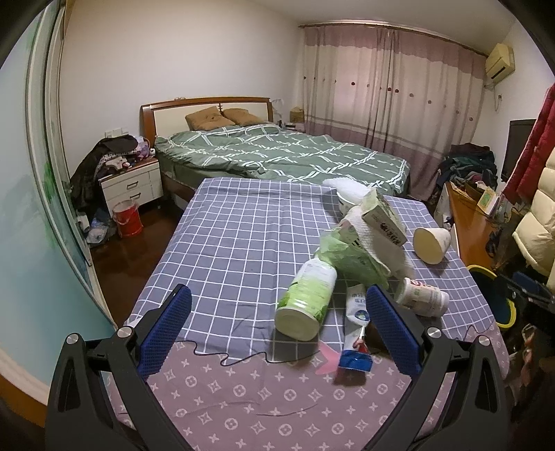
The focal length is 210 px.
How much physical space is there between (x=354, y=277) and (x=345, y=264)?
0.082 feet

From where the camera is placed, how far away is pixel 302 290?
22.8 cm

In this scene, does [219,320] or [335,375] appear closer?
[335,375]

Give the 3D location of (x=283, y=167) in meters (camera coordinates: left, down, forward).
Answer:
(-0.049, -0.382, 1.301)

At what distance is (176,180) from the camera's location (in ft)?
5.31

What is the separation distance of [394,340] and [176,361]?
226mm

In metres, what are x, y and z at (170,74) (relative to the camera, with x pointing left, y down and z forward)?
(1.129, -1.658, 1.635)

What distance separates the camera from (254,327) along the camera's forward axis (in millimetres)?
241

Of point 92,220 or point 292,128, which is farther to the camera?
point 292,128

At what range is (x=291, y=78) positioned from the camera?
3.00m

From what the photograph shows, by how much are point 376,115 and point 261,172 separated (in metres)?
2.46

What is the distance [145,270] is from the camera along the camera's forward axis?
4.140ft

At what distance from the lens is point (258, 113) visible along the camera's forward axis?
278.5 cm

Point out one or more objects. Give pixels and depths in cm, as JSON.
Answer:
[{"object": "green quilted bed", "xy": [278, 153], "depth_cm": 160.5}, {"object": "crumpled green bag", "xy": [350, 257], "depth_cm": 27.2}, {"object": "squeezed toothpaste tube", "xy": [356, 333], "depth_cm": 21.2}, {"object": "tabletop", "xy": [243, 236], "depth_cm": 39.7}, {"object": "green-labelled canister", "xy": [305, 302], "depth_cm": 21.2}]

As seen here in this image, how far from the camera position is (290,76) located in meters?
2.96

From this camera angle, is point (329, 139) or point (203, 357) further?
point (329, 139)

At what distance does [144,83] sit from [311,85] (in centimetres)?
257.7

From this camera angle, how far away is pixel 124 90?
1.35 m
